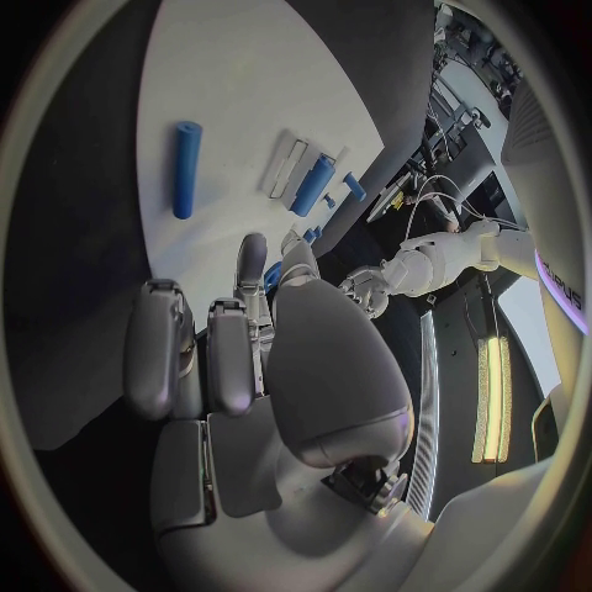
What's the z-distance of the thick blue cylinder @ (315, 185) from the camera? From the viewpoint of this photo, the thick blue cylinder @ (315, 185) is 6.3 inches away.
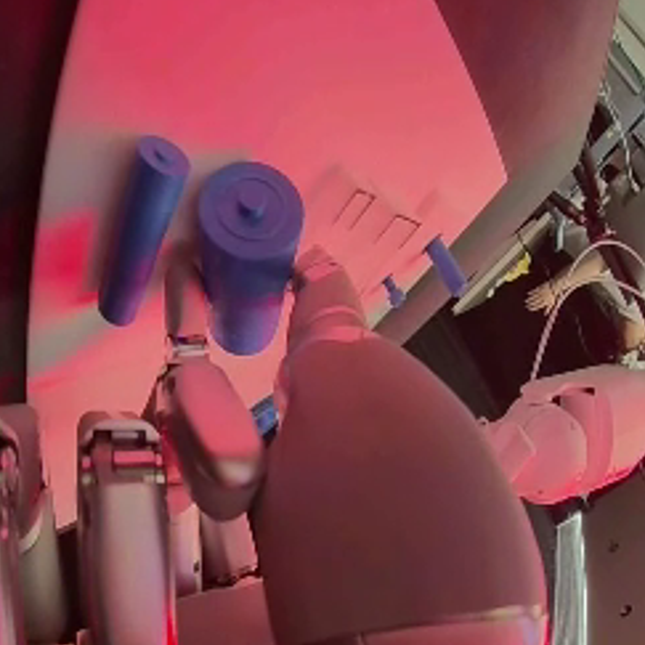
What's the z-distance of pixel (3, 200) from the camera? From the viewpoint of this photo, pixel (3, 200) is 2.5 inches away.
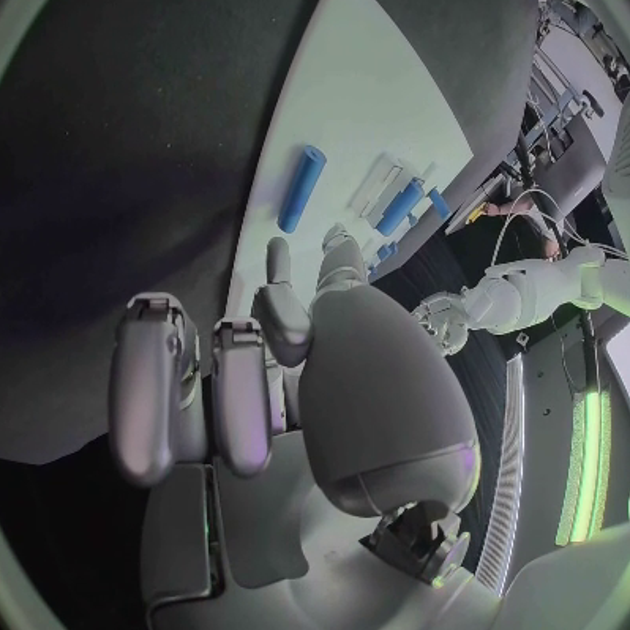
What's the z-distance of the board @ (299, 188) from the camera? From the viewpoint of this photo, the board @ (299, 188) is 4.5 inches away.
